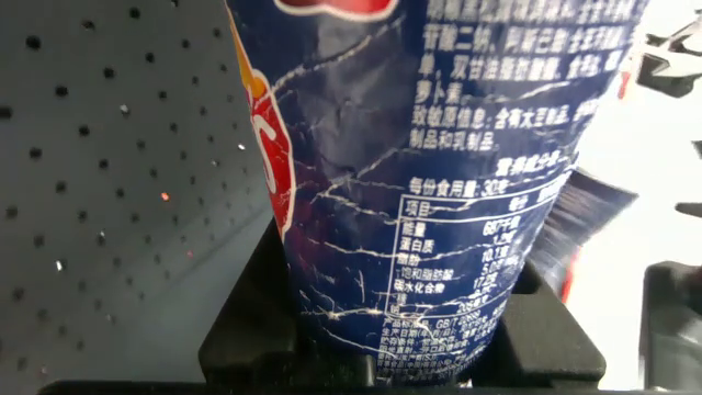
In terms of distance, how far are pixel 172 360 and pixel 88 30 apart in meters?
0.220

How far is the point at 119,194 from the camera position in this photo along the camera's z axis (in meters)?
0.226

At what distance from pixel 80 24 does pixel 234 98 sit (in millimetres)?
105

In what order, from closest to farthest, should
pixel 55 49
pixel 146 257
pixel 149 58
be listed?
pixel 55 49 → pixel 149 58 → pixel 146 257

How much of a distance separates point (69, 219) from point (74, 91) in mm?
74

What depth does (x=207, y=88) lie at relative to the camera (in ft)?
0.796

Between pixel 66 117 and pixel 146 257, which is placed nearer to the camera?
pixel 66 117

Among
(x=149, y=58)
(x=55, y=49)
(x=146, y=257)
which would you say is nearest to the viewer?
(x=55, y=49)

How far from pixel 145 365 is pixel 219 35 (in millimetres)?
238

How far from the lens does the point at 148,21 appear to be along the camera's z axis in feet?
0.636

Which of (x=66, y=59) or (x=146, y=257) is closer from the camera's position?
(x=66, y=59)

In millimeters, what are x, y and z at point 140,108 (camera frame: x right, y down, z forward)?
(-123, -55, 210)

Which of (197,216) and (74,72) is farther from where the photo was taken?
(197,216)

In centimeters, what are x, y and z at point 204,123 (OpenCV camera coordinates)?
(-10.3, -5.6, 25.4)

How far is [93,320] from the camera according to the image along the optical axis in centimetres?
24.8

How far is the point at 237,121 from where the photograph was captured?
0.915ft

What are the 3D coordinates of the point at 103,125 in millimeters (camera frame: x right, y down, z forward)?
(-136, -42, 196)

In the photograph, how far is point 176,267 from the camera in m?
0.295

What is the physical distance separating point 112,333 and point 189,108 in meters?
0.176

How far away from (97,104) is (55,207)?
0.061 meters

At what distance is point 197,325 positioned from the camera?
28.4cm

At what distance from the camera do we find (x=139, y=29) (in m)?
0.192

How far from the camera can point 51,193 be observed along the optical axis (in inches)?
7.43
